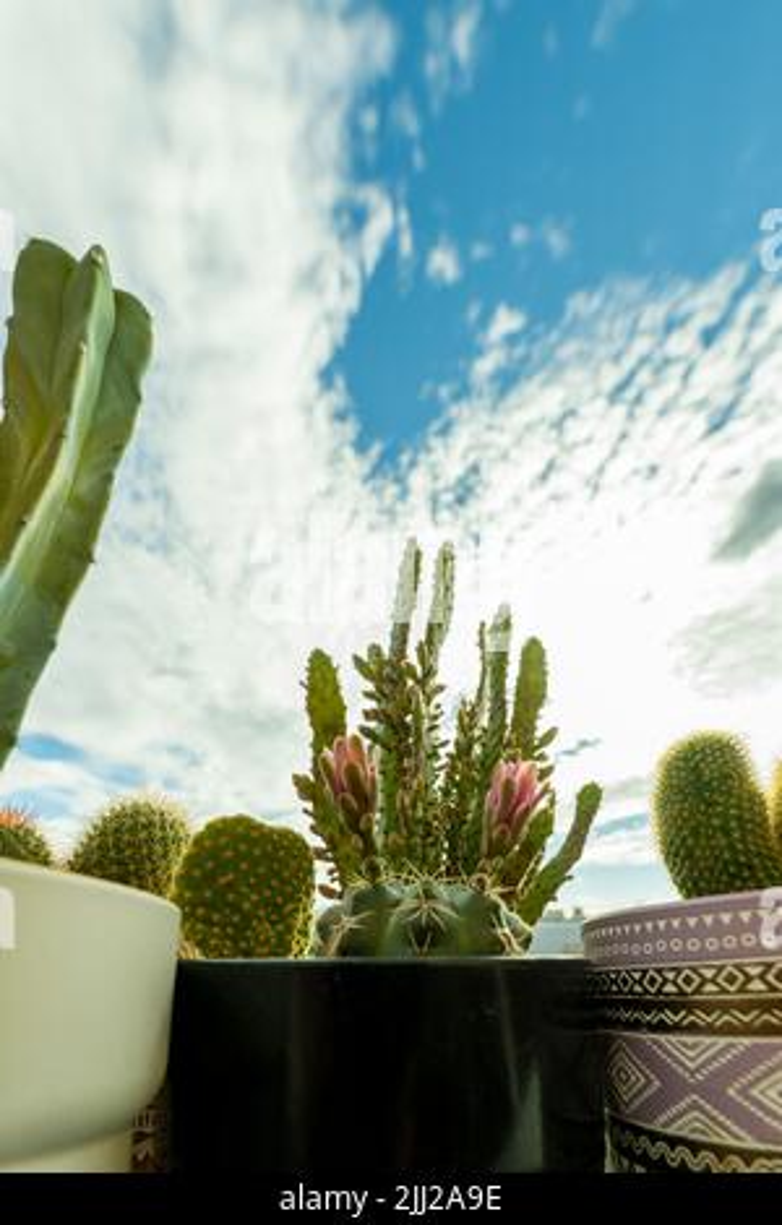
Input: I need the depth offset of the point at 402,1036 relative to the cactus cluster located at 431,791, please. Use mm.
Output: Approximately -130 mm
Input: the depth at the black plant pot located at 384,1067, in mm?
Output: Approximately 415 mm
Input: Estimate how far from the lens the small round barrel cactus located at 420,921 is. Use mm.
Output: Approximately 479 mm
